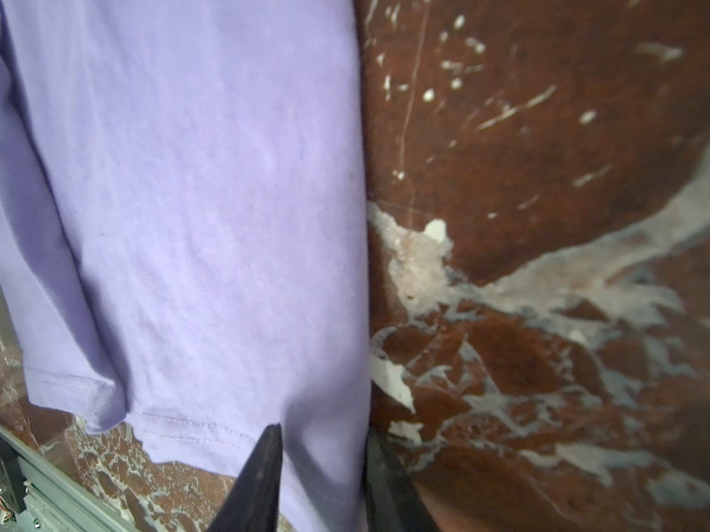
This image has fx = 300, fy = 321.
- I'd like the distance from the camera to point (658, 427). Reply in plain English.
- I'd say 71 mm.
- What is the depth value of point (272, 377)? Reply in plain English.
- It's roughly 98 mm from the lens.
- which one closer to camera, point (462, 440) or point (56, 361)? Reply in plain English.
- Point (462, 440) is nearer.
- Now find how far point (272, 377) is from point (0, 514). Reply in plain English.
- approx 461 mm
- Kindly provide the distance between point (658, 427) and point (671, 394). Reply in plain English.
- Straight line: 8 mm.
- What's the extra depth of point (0, 514) beyond point (671, 394)? Reply in plain English.
- Roughly 212 mm.
- What distance separates point (443, 291) from the camera? Reply in plain English.
- 79 mm or so.
